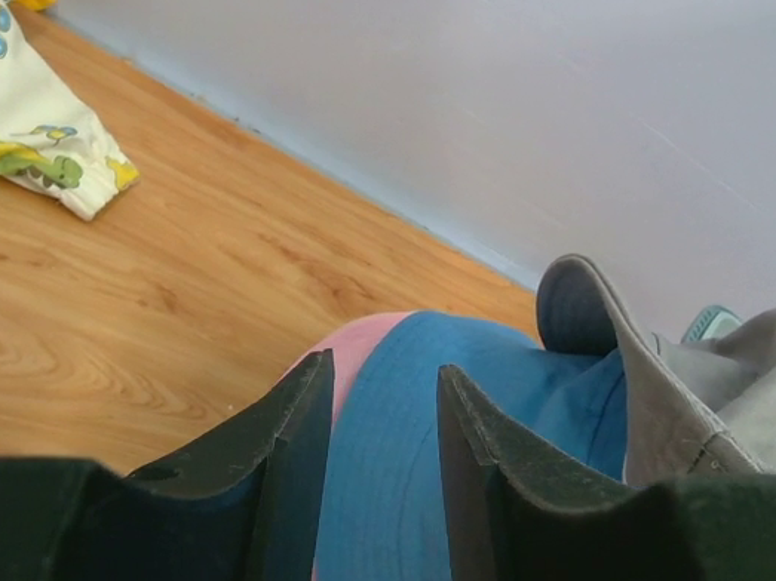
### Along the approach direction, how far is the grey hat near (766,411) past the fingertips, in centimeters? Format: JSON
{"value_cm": 1.2}

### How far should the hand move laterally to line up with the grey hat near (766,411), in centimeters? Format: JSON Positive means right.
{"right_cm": 12.2}

